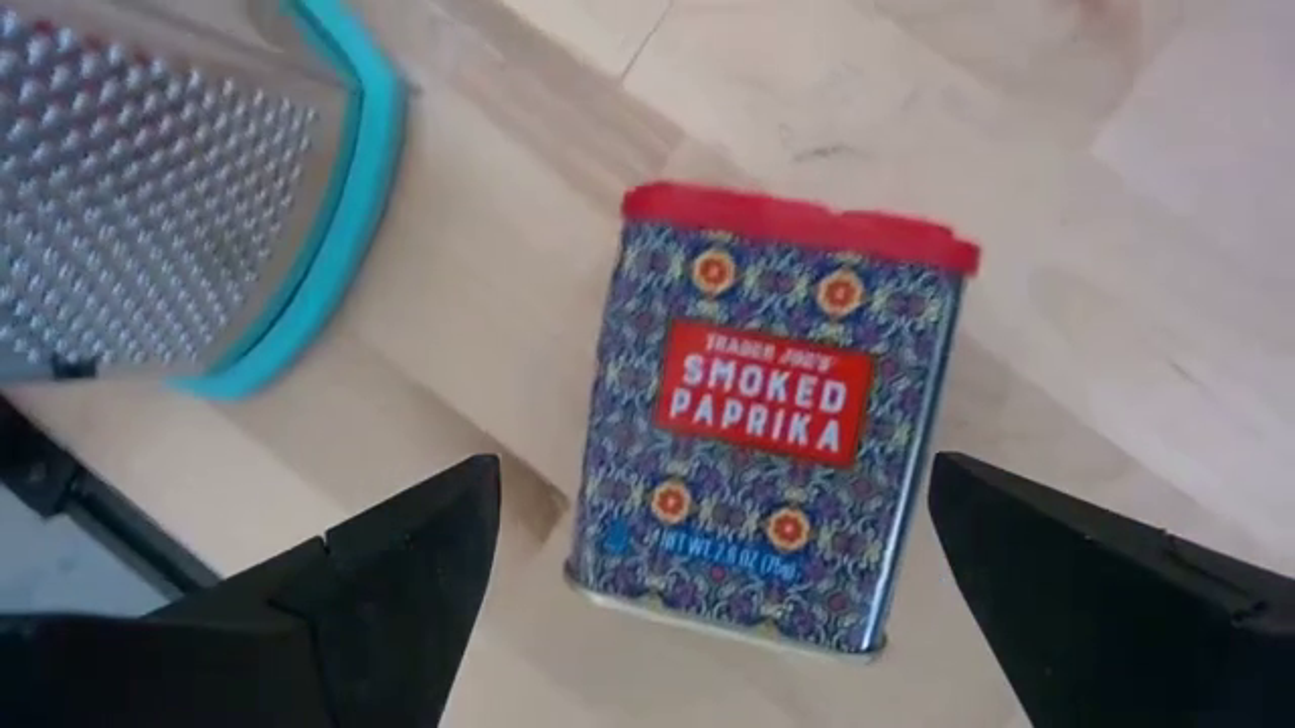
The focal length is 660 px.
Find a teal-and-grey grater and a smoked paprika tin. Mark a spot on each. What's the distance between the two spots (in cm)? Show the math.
Teal-and-grey grater: pixel (199, 142), depth: about 12.7 cm
Smoked paprika tin: pixel (780, 320), depth: about 11.4 cm
Offset in the image plane: about 11.6 cm
Depth offset = 12.7 - 11.4 = 1.3 cm
Distance = sqrt(offset in the image plane^2 + depth offset^2) = sqrt(11.6^2 + 1.3^2) = 11.7 cm
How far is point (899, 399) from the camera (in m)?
0.112
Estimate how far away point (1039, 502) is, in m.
0.084
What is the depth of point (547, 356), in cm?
17.4
